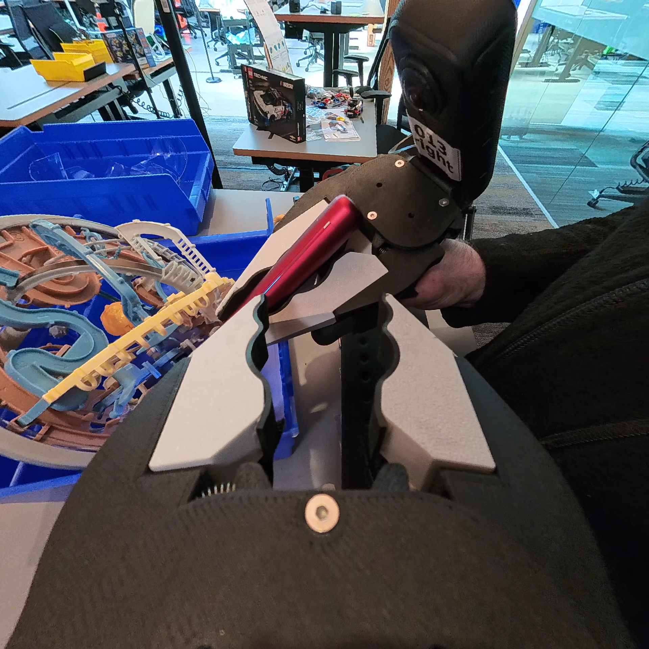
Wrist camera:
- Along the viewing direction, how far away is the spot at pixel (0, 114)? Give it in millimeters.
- about 1428mm
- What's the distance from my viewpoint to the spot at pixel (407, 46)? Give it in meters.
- about 0.101m
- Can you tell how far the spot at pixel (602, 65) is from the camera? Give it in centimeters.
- about 281.3cm
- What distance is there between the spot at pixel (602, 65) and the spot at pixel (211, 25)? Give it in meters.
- about 5.495m
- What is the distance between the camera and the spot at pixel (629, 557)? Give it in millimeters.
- about 129mm
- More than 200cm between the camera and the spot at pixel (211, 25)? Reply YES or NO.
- YES
